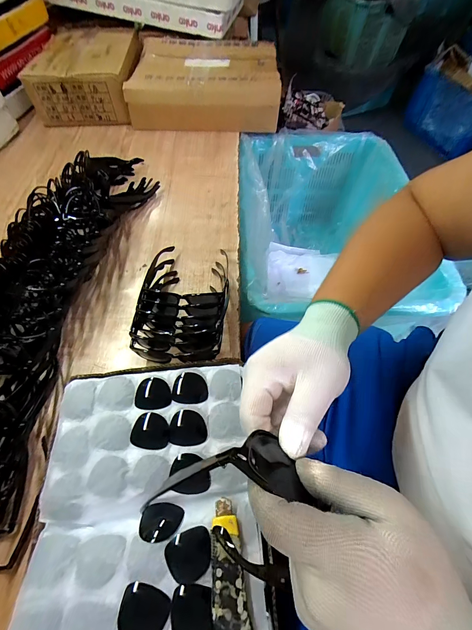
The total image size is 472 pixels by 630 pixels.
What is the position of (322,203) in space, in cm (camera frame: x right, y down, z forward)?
(34.7, -44.7, 114.0)

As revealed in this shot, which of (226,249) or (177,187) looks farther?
(177,187)

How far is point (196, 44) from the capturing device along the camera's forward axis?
0.89 meters

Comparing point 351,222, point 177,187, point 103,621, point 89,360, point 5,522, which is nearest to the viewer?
point 103,621

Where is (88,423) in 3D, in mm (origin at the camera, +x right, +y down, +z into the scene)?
(-209, 152, 403)

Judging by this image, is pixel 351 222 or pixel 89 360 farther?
pixel 351 222

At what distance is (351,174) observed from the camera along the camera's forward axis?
42.01 inches

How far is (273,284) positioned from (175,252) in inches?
16.92

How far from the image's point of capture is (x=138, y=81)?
0.75m

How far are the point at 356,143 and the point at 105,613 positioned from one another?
123.6 cm

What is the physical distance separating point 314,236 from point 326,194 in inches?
6.75

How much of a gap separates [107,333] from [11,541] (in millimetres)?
309

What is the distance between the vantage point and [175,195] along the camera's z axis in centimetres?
71.8

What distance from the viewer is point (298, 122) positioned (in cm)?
135.3

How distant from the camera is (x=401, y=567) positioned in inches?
5.72

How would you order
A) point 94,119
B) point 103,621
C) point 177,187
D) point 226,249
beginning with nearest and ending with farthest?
1. point 103,621
2. point 226,249
3. point 177,187
4. point 94,119

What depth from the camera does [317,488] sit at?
0.18 meters

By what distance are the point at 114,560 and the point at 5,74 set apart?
48.56 inches

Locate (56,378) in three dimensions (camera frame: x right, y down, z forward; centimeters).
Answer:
(-30.6, 10.8, 48.4)

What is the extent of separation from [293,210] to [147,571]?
1142 millimetres

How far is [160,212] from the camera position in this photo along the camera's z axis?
689 millimetres

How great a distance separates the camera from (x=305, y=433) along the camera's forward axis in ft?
0.69

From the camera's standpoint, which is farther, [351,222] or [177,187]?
[351,222]
